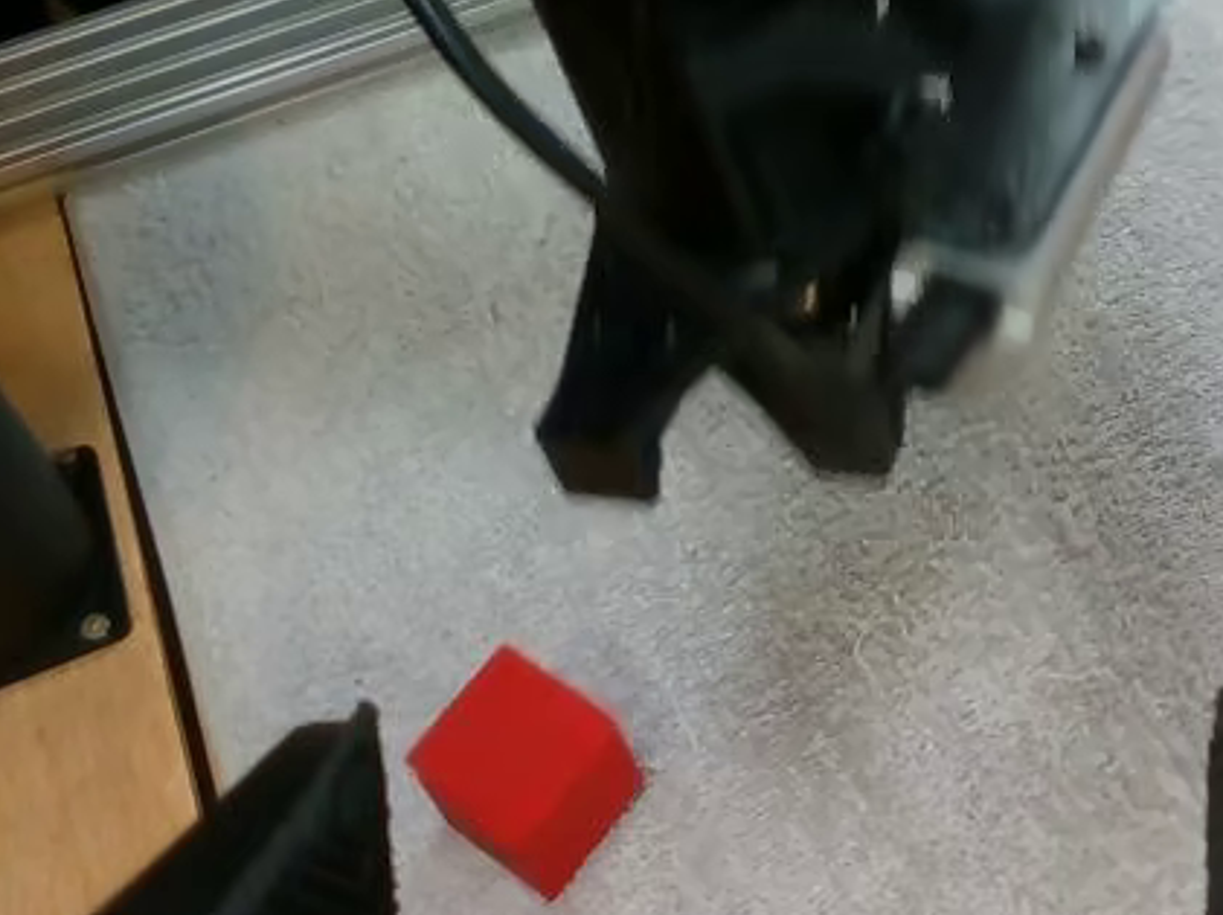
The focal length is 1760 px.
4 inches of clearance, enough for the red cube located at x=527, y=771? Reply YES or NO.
YES
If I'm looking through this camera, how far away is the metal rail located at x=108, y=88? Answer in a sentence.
The scene depth at the metal rail located at x=108, y=88 is 26.3 inches.
